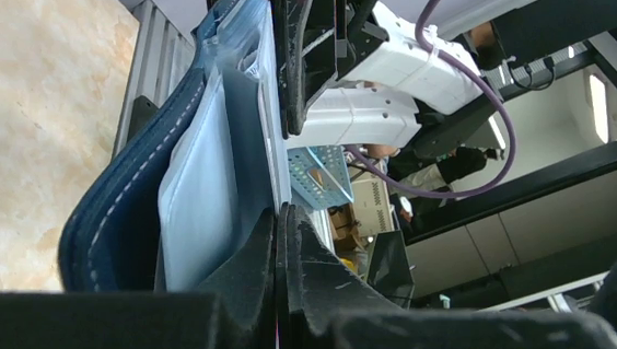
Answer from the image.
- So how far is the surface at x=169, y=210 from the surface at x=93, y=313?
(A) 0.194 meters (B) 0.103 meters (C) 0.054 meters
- (C)
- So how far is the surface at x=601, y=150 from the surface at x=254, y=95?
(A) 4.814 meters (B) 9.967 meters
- (A)
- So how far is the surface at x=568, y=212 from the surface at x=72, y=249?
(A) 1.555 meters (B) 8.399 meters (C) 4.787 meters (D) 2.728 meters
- (C)
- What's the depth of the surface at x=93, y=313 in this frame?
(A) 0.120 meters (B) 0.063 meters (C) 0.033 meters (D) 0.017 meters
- (C)
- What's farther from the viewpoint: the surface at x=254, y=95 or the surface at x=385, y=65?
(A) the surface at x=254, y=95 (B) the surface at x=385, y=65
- (B)
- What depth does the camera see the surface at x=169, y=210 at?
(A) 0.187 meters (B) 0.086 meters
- (B)
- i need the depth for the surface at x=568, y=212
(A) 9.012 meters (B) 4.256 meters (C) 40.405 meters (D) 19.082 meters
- (B)
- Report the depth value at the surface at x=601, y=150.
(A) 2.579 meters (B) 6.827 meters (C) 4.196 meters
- (C)
